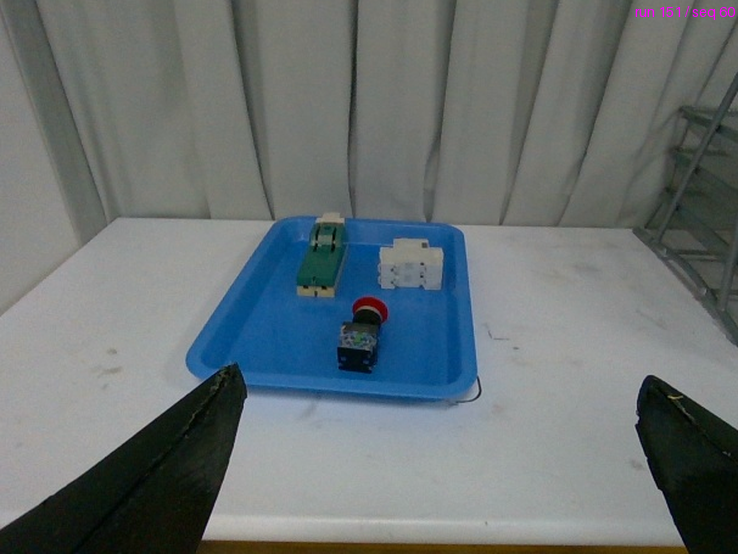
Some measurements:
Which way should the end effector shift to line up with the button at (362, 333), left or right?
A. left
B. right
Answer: A
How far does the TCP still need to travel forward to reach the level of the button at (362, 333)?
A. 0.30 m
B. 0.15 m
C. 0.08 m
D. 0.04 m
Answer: A
